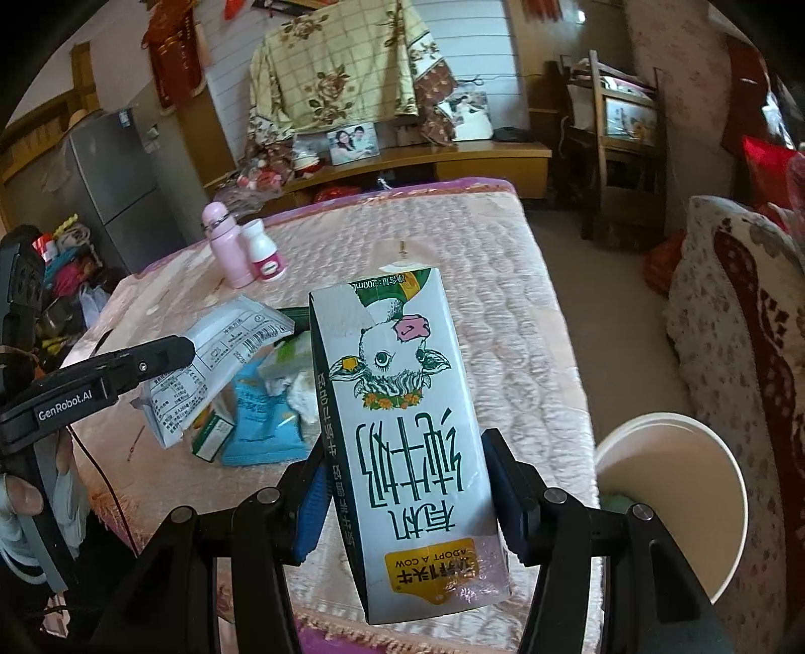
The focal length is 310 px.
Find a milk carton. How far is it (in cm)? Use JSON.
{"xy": [408, 428], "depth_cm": 8.9}
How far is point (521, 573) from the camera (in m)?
0.154
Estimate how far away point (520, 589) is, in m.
0.146
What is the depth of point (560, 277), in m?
1.065
